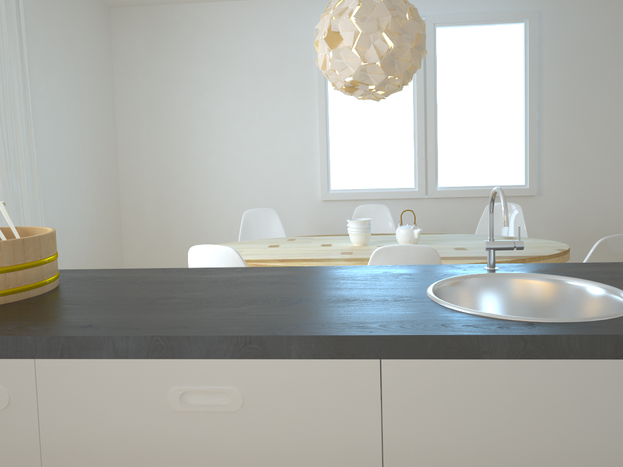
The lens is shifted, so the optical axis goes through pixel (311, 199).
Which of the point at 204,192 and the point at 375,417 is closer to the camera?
the point at 375,417

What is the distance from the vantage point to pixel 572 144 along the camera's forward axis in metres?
4.68

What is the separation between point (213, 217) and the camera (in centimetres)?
497

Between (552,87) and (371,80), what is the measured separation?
98.6 inches

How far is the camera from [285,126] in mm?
4863

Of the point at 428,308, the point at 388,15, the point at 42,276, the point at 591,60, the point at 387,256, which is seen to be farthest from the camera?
the point at 591,60

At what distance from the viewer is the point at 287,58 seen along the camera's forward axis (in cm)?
482

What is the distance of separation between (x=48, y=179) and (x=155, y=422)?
3.40m

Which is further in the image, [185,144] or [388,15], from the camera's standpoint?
[185,144]

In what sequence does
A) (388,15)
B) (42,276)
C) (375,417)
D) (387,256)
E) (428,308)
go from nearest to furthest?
(375,417), (428,308), (42,276), (387,256), (388,15)

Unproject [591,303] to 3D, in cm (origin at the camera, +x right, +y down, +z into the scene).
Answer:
(62, 23, 119)

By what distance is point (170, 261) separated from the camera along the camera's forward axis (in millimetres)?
5037

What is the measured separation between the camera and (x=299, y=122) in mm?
4851

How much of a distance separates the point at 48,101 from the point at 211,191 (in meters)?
1.59

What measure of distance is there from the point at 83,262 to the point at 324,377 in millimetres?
3903

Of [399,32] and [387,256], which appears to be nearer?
[387,256]

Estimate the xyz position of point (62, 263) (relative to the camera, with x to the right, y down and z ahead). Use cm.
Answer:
(-186, 48, 403)

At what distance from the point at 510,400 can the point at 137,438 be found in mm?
635

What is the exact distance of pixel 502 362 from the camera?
2.87ft

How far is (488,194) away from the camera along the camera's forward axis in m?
4.72

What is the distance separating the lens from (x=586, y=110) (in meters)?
4.65

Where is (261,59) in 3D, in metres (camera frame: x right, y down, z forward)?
(-0.45, -1.26, 4.84)

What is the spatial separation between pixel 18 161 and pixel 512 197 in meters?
3.87
